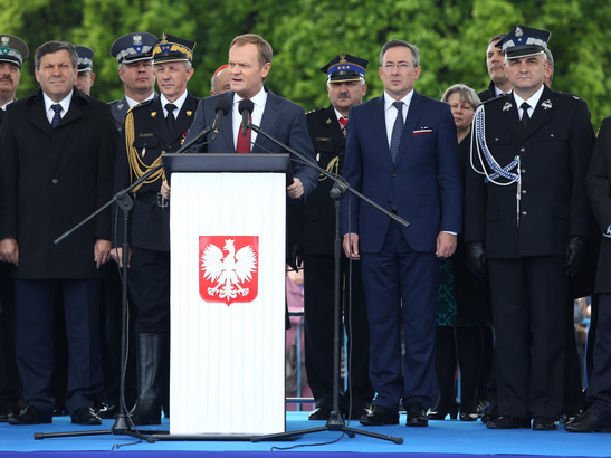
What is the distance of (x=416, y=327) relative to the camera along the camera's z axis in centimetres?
1586

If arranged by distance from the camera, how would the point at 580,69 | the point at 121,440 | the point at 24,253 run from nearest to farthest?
the point at 121,440
the point at 24,253
the point at 580,69

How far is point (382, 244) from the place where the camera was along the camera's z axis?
15933 mm

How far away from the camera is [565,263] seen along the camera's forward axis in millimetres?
15407

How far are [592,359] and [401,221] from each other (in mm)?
3368

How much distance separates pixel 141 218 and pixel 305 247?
5.98 ft

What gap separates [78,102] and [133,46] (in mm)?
1720

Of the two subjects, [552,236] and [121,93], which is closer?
[552,236]

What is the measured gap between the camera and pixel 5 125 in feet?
54.4

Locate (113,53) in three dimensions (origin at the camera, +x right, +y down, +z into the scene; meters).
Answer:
(-1.48, -1.36, 19.21)

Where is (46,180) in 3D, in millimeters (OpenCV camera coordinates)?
(-1705, -320, 16382)

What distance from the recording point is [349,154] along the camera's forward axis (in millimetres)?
16346

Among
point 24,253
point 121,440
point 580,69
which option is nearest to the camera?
point 121,440

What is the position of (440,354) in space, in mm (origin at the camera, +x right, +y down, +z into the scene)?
(982, 913, 18115)

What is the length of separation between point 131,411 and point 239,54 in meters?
3.29

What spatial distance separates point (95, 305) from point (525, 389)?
9.74ft

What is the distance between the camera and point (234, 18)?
45837 millimetres

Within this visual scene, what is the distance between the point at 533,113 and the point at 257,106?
189 cm

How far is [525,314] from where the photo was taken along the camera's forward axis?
15.6m

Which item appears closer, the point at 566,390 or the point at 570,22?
the point at 566,390

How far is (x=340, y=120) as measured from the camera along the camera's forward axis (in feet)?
59.1

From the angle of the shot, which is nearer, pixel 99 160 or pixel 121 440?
pixel 121 440

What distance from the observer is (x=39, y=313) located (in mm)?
16366
